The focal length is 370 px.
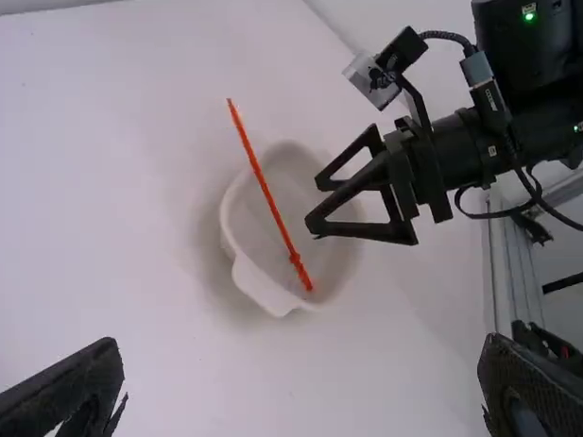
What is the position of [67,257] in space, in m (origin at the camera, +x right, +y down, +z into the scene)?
(-0.156, 0.027, 0.259)

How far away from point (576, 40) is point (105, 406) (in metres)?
0.300

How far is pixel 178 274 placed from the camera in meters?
0.301

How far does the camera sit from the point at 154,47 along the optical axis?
43.2 centimetres

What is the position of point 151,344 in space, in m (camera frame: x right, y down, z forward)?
(-0.099, 0.089, 0.261)

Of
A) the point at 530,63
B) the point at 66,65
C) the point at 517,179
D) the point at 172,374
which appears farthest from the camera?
the point at 517,179

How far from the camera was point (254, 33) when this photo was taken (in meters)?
0.602

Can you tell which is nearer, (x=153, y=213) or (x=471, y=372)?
(x=153, y=213)

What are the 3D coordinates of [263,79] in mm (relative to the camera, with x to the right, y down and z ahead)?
(-41, -203, 539)

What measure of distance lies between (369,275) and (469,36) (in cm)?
59.3

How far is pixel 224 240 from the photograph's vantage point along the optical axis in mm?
313

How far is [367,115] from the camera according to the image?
700 millimetres

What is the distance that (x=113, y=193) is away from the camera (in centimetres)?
30.5

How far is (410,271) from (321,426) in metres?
0.266

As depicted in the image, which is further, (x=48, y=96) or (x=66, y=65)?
(x=66, y=65)

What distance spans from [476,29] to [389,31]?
62.7 cm

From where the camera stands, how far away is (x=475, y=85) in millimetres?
247

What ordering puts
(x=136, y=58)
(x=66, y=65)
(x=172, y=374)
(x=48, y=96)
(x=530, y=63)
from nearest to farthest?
(x=530, y=63)
(x=172, y=374)
(x=48, y=96)
(x=66, y=65)
(x=136, y=58)

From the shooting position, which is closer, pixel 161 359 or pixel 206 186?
pixel 161 359

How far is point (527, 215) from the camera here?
32.93 inches

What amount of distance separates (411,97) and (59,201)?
0.271 meters

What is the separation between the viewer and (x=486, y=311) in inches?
22.53

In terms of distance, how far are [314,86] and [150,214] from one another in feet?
1.365
